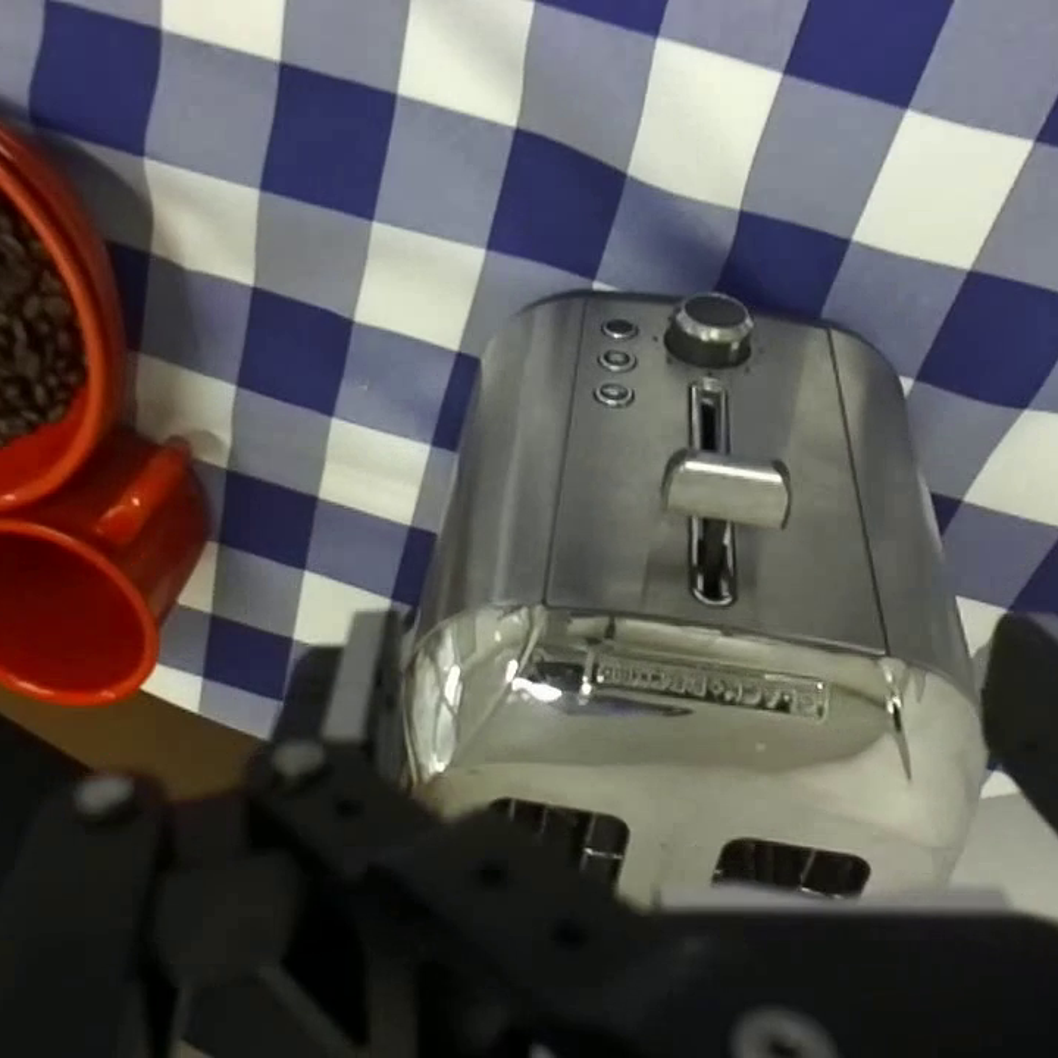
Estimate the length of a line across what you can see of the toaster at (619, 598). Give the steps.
Physical size ≈ 13.5 cm
Edges: (422, 598), (951, 598)
Size in pixels = 951 − 422 = 529 px
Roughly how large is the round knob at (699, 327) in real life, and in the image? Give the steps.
Physical size ≈ 2.3 cm
Edges: (672, 318), (746, 343)
Size in pixels = √((746 − 672)² + (343 − 318)²) = 78 px
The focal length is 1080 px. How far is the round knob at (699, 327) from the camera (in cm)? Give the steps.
Depth = focal length × physical size / size in pixels = 1080 × 2.3 / 78 = 31.8 cm
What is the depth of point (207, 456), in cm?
45.3
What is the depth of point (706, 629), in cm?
25.2
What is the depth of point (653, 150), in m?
0.350
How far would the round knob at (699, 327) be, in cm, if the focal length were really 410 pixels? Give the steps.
Depth = focal length × physical size / size in pixels = 410 × 2.3 / 78 = 12.1 cm
